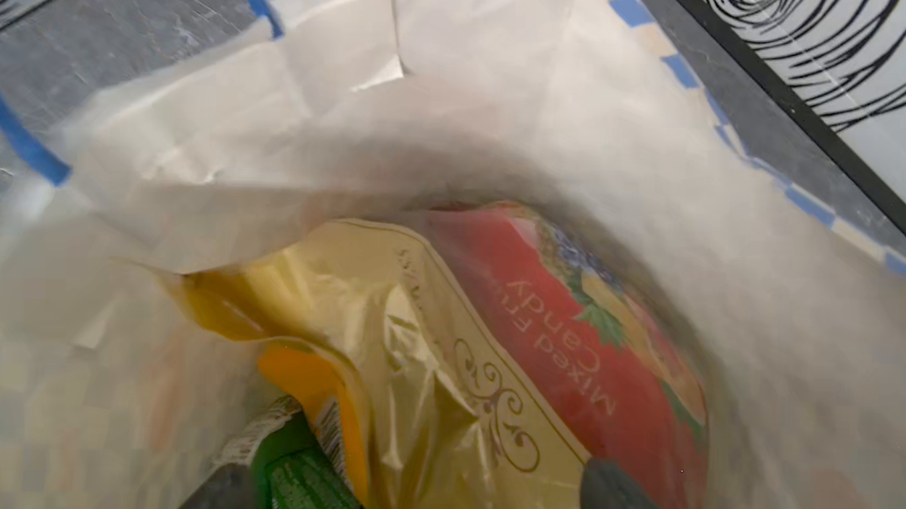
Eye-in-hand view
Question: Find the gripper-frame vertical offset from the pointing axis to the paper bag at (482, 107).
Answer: 4.8 cm up

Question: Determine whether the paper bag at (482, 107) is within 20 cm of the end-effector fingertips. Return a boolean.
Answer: True

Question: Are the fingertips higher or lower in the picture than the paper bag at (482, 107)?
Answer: Lower

